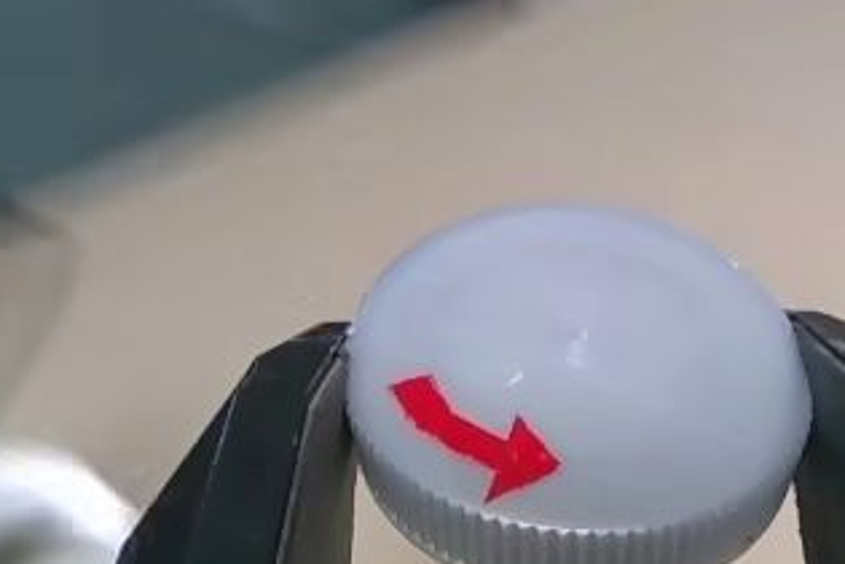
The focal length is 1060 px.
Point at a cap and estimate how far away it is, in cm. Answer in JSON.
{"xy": [578, 396], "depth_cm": 11.6}
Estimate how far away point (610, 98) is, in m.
0.791
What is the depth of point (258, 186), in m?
0.788
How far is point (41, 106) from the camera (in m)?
1.321
